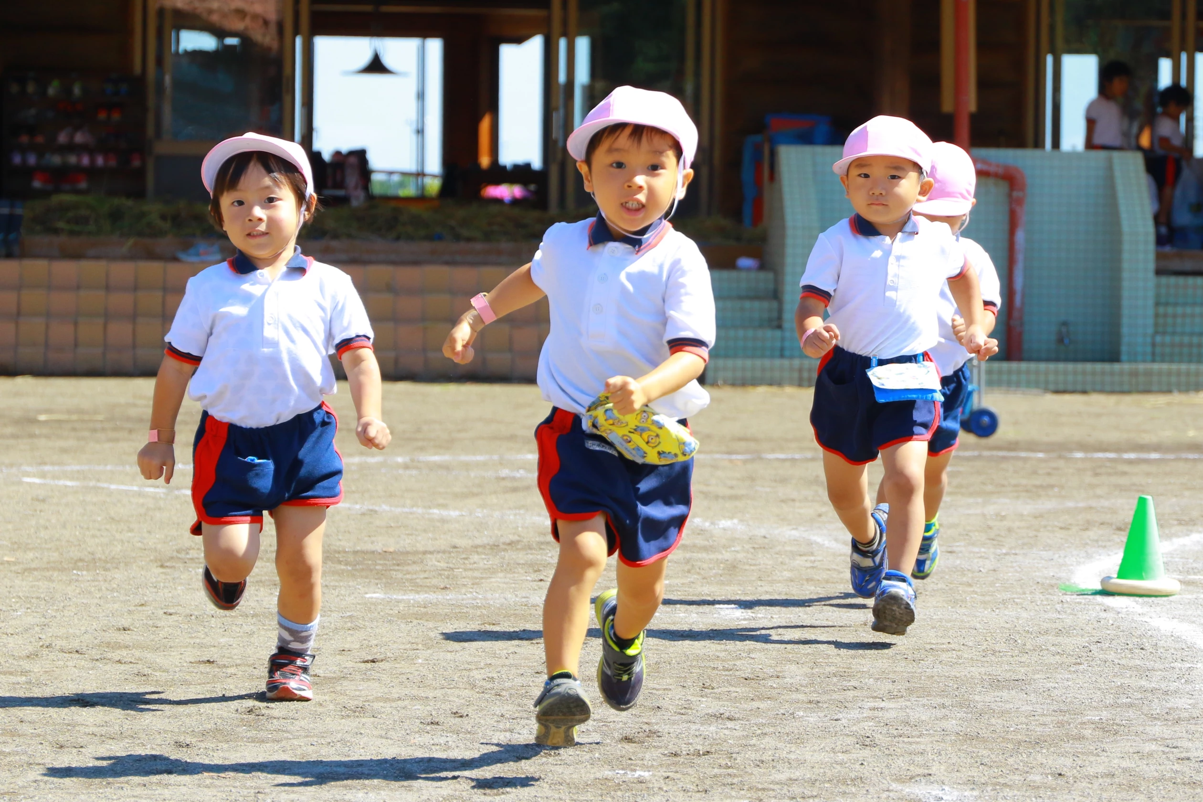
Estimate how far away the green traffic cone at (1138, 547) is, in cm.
1039.8
